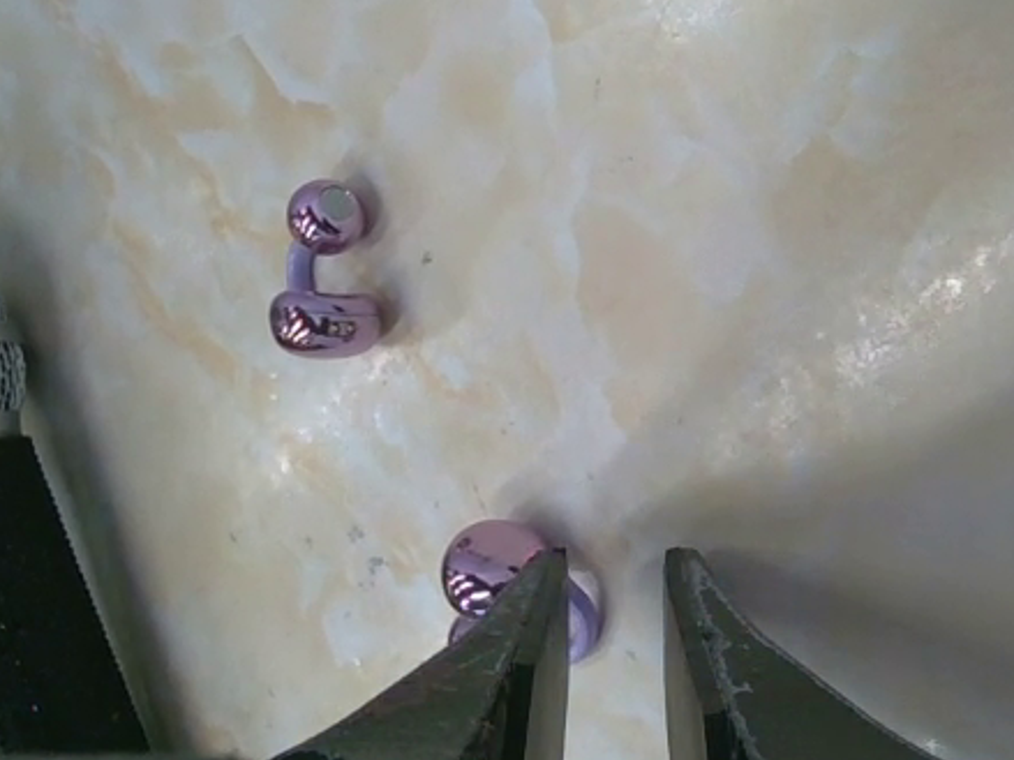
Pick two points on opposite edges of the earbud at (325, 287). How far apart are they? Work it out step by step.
Real span ≈ 2.9 cm
Edges: (325, 181), (325, 356)
Apparent span = 356 − 181 = 175 px
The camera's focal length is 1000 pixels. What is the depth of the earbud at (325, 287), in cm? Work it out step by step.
Distance = focal length × real span / apparent span = 1000 × 2.9 / 175 = 16.6 cm
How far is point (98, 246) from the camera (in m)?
0.221
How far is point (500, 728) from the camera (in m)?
0.085
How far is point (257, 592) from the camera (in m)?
0.216
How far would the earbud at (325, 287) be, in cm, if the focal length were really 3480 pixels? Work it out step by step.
Distance = focal length × real span / apparent span = 3480 × 2.9 / 175 = 57.7 cm
